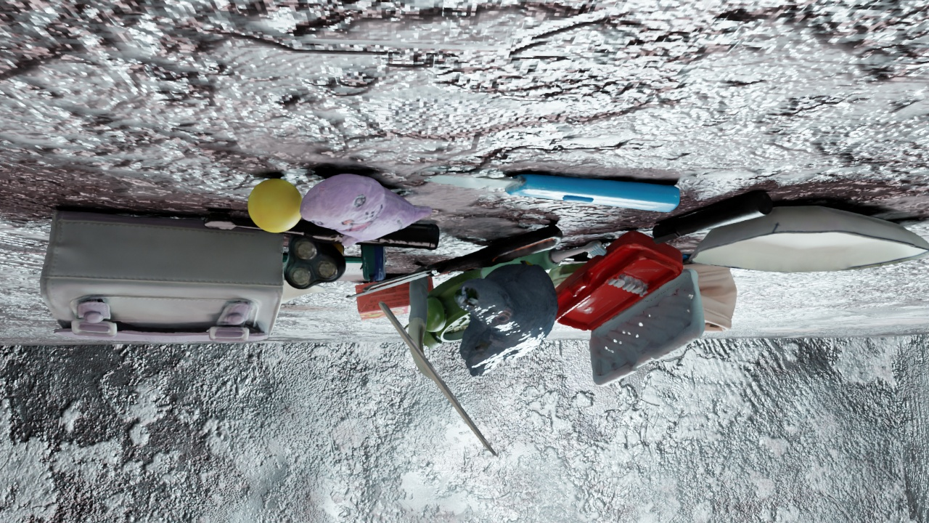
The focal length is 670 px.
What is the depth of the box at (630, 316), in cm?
75.5
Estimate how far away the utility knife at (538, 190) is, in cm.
50.9
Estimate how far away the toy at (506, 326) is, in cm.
76.5
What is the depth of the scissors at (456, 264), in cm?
68.6
